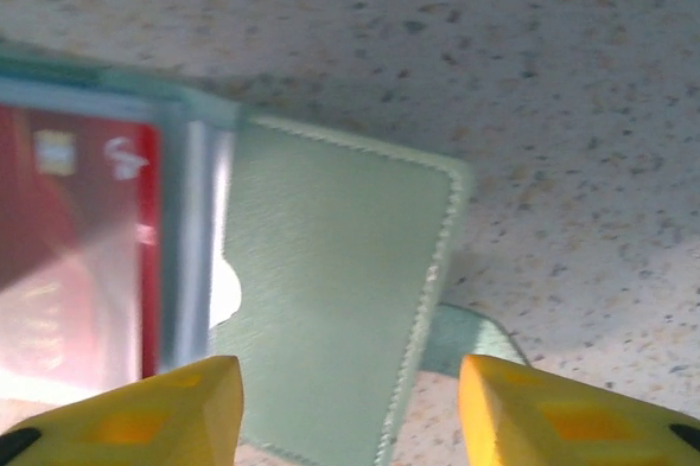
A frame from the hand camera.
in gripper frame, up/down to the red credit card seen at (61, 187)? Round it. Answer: 2 cm up
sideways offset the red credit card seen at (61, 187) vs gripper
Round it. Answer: 8 cm to the left
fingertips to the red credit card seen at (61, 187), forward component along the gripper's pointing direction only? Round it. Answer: 4 cm
